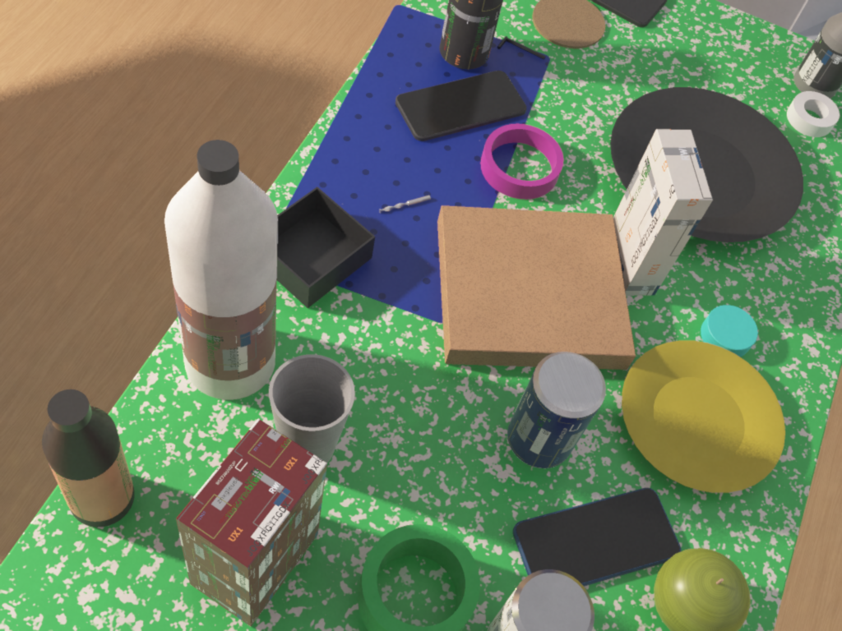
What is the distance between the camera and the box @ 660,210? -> around 100 centimetres
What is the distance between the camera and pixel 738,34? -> around 135 centimetres
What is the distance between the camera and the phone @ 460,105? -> around 121 centimetres
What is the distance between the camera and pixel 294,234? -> around 109 centimetres
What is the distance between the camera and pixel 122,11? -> around 231 centimetres
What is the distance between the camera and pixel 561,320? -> around 104 centimetres
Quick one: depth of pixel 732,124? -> around 125 centimetres
